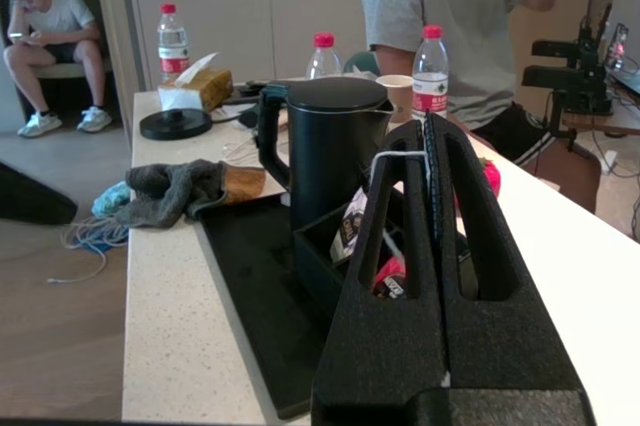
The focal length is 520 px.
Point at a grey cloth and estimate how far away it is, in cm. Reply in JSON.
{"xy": [176, 190], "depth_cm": 71.9}
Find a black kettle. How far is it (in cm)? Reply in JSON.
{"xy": [338, 107], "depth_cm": 57.6}
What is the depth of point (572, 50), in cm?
167.8
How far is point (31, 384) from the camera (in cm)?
148.9
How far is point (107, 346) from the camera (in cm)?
161.5
